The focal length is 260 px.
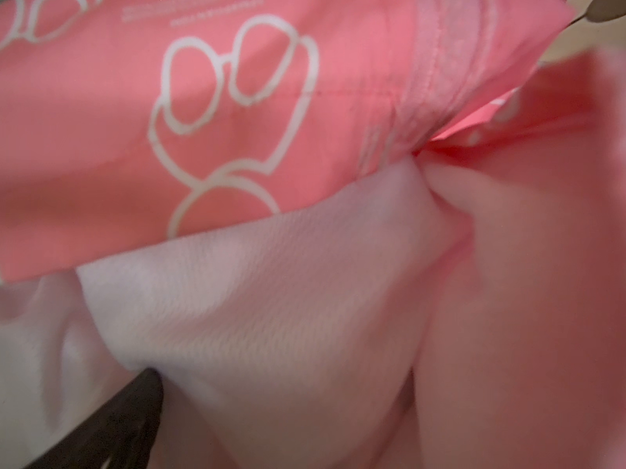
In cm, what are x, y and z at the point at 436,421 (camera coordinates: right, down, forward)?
(3.8, 5.4, 8.5)

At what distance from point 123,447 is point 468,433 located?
0.097 metres

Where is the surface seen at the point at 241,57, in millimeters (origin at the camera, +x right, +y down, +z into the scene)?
(-16, -38, 59)

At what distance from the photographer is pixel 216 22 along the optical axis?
59 millimetres

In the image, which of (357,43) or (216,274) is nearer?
(357,43)

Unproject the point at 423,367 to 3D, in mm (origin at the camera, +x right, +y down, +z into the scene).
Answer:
(37, 42, 93)

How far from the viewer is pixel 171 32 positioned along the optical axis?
5.8cm

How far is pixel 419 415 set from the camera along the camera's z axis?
0.294ft

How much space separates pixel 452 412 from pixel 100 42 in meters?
0.128

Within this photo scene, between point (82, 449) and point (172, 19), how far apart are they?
0.097 metres

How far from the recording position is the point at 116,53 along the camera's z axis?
57mm

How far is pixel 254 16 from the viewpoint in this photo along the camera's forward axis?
5.9 cm

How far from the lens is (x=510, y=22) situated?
7.0 cm

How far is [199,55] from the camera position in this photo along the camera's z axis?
0.192ft

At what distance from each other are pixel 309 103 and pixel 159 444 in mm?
111

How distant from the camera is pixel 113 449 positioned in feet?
0.221

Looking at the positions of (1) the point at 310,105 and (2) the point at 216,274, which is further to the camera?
(2) the point at 216,274

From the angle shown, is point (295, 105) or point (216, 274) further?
point (216, 274)

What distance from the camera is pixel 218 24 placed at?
2.34 inches
